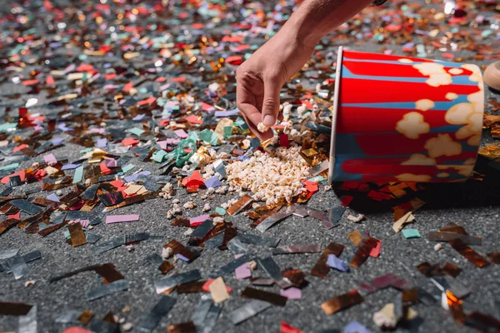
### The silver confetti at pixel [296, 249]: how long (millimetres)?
Looks like 52 mm.

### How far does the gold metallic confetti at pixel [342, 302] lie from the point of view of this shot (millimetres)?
Looks like 593 mm.

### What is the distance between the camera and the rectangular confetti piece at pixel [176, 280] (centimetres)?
I'd estimate 63 cm.

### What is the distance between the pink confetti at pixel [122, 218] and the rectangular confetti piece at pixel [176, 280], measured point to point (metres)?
Somewhere around 0.14 m.

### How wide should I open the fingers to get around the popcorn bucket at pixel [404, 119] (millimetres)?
Just about 161 mm.

